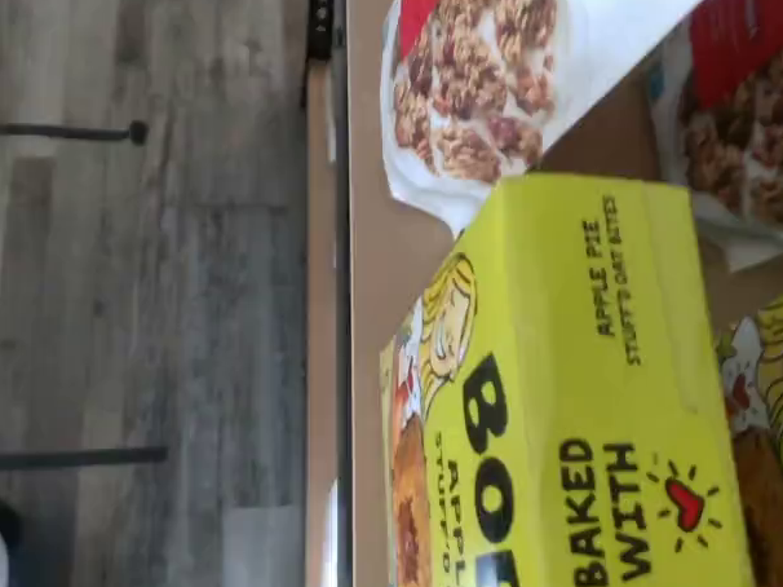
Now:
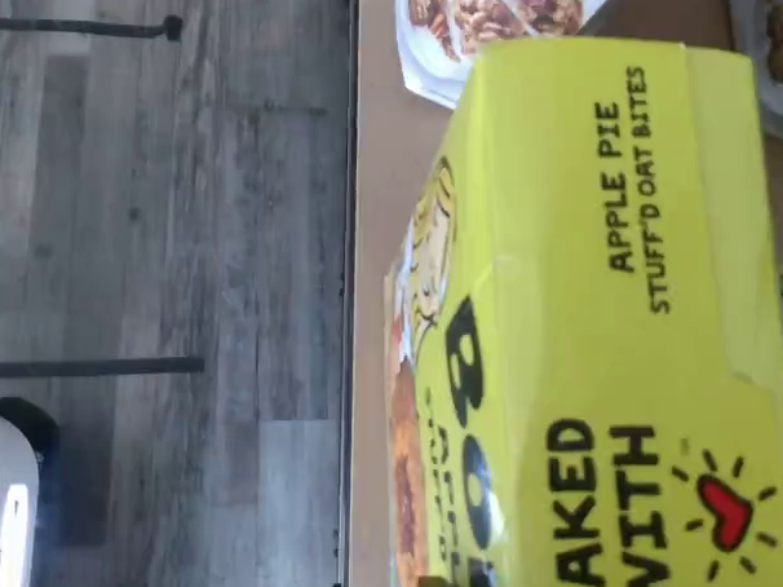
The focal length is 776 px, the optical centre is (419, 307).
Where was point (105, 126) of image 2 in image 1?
[71, 224]
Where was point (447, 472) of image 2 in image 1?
[455, 496]
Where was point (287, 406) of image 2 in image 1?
[250, 494]
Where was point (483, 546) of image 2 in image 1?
[498, 540]
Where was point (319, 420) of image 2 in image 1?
[283, 506]
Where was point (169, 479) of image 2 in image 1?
[131, 571]
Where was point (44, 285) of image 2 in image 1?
[7, 379]
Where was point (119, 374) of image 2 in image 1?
[82, 465]
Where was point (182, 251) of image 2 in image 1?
[146, 342]
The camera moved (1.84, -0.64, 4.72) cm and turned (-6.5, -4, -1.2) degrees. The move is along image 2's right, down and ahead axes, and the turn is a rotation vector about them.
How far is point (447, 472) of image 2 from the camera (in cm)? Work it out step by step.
Match in image 1: (455, 496)
Lens distortion: small
Corrected for the turn = (455, 496) rotated by (6.5, 4, 1.2) degrees = (505, 407)
Shift in y = 407 - 472 = -65 px
Pixels from centre = 407 - 307 = 100 px
Depth = (focal length * move down - pixels from centre * move ahead) / shift = (776 * (-0.64) - 100 * 4.72) / (-65) = (-496.64 - 472) / (-65) = -968.64 / (-65) = 14.9 cm
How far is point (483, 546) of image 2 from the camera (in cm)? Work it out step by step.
Match in image 1: (498, 540)
Lens distortion: small
Corrected for the turn = (498, 540) rotated by (6.5, 4, 1.2) degrees = (546, 451)
Shift in y = 451 - 546 = -95 px
Pixels from centre = 451 - 307 = 144 px
Depth = (focal length * move down - pixels from centre * move ahead) / shift = (776 * (-0.64) - 144 * 4.72) / (-95) = (-496.64 - 679.68) / (-95) = -1176.32 / (-95) = 12.4 cm
